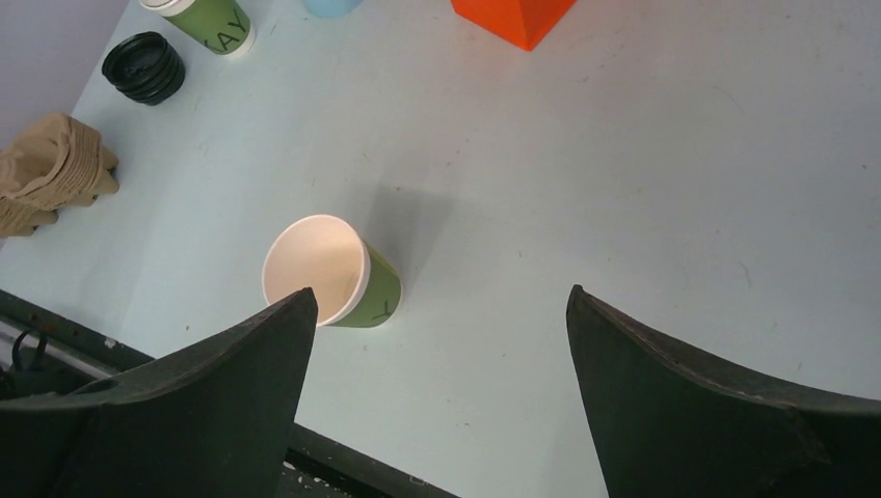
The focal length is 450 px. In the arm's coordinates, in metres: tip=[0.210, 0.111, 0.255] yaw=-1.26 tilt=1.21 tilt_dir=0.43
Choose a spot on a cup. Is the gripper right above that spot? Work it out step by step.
Cup: pixel (322, 258)
Where the gripper would land: (531, 353)
Offset right in the image: about -0.169 m
Offset up in the image: about 0.081 m
Image right, in the arm's axes = (cos(yaw), sin(yaw)) = (cos(-1.26), sin(-1.26)) = (0.306, -0.952)
Image up, in the arm's axes = (-sin(yaw), cos(yaw)) = (0.952, 0.306)
Move = offset right * image right + offset up * image up = -0.169 * (0.306, -0.952) + 0.081 * (0.952, 0.306) = (0.025, 0.186) m
Goal = tip + move = (0.210, 0.111) + (0.025, 0.186) = (0.235, 0.297) m
Length of the move = sqrt(0.025^2 + 0.186^2) = 0.188 m
Lined up (within 0.02 m)? 0.188 >= 0.02, so no
